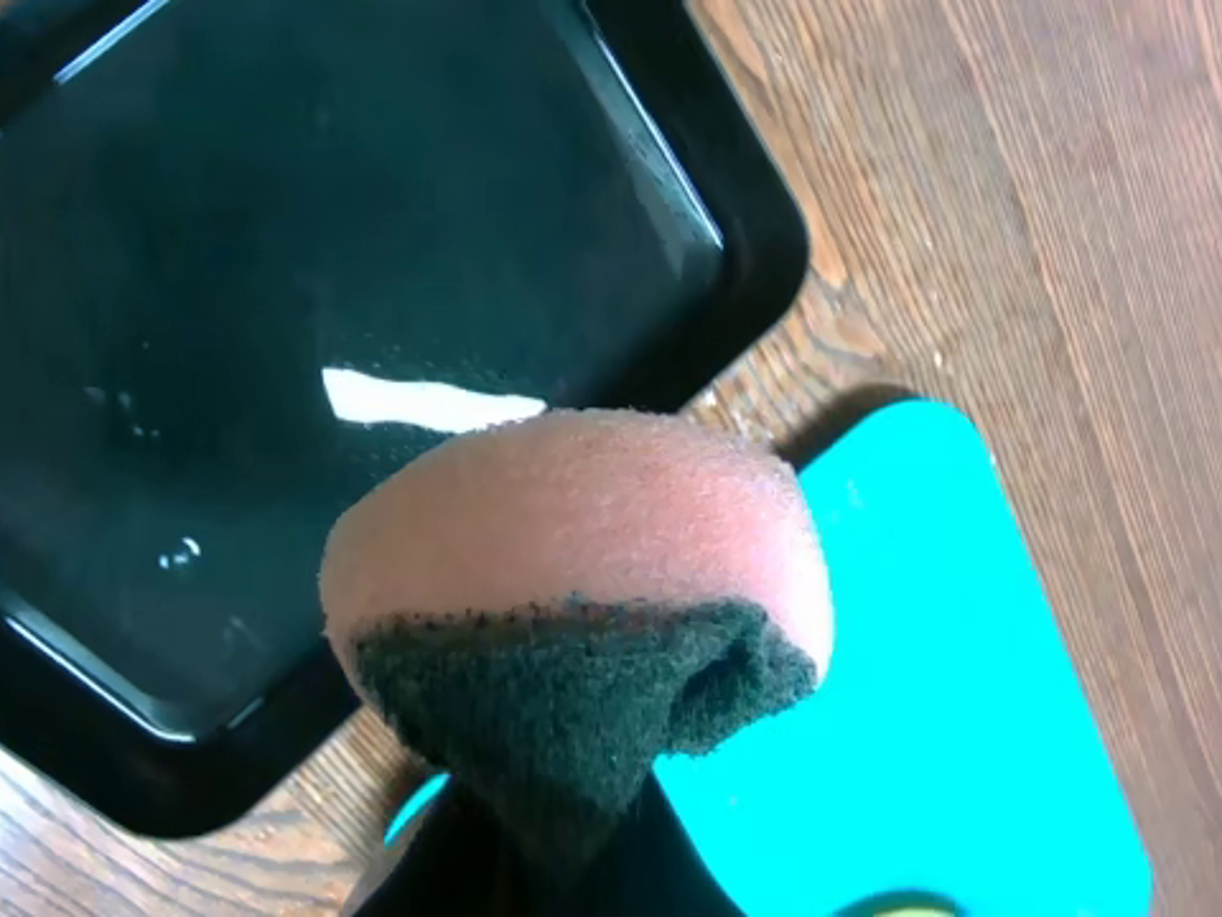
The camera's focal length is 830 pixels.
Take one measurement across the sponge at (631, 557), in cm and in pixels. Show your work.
Physical span ~ 4.5 cm
Endpoints: (406, 741), (759, 453)
Apparent span = sqrt((759 - 406)**2 + (741 - 453)**2) = 456 px
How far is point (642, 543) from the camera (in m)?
0.071
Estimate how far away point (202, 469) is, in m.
0.250
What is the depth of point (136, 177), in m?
0.226
